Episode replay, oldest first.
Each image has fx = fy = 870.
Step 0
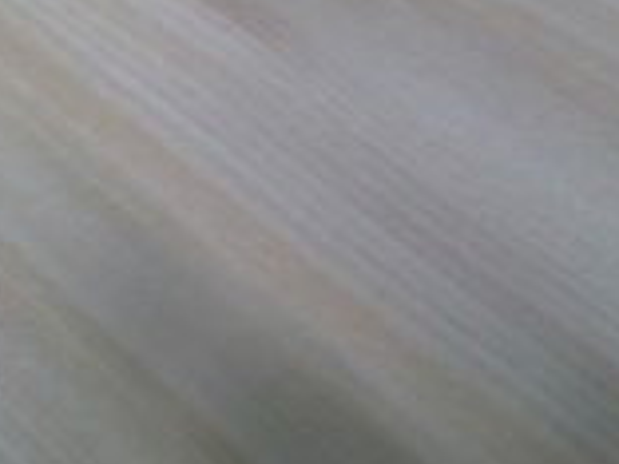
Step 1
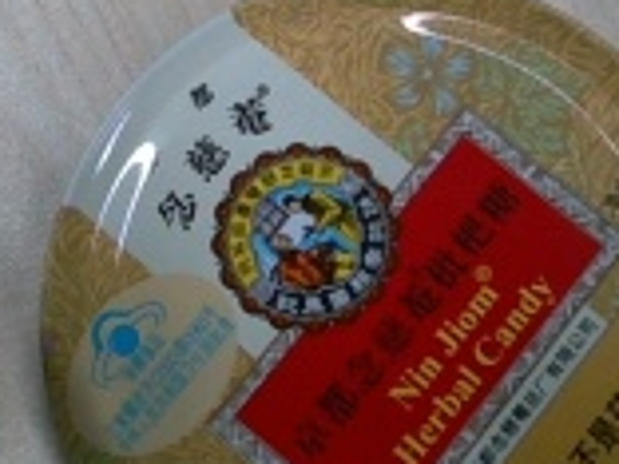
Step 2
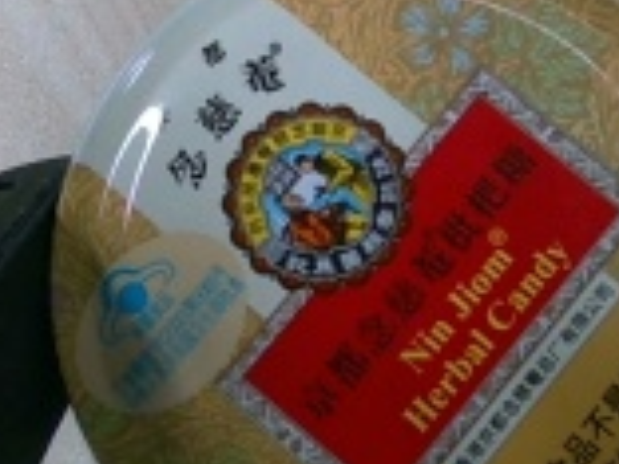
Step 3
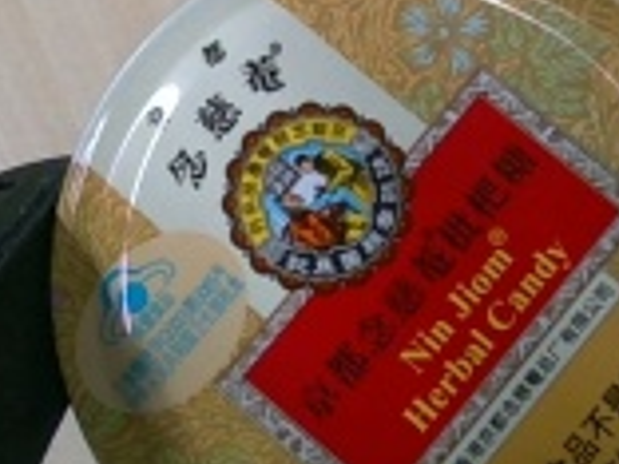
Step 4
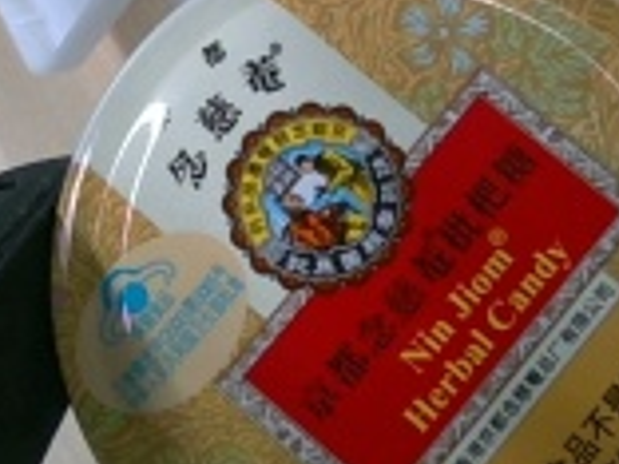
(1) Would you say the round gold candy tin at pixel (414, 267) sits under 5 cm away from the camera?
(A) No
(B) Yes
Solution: (A) No
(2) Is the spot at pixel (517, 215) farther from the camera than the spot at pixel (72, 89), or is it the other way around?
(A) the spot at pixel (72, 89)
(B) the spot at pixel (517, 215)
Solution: (A) the spot at pixel (72, 89)
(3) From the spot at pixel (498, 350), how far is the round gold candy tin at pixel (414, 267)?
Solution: 1.0 cm
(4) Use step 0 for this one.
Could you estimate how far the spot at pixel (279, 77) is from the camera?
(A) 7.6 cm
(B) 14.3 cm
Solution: (B) 14.3 cm
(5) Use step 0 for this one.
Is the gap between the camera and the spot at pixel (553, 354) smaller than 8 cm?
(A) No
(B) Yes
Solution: (A) No
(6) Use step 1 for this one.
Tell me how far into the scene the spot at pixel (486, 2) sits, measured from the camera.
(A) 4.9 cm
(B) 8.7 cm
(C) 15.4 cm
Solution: (B) 8.7 cm
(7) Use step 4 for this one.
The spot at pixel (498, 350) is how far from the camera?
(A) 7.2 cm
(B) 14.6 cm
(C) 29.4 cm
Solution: (A) 7.2 cm
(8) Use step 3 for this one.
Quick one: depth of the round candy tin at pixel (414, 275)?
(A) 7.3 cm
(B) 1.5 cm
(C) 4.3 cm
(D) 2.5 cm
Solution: (A) 7.3 cm
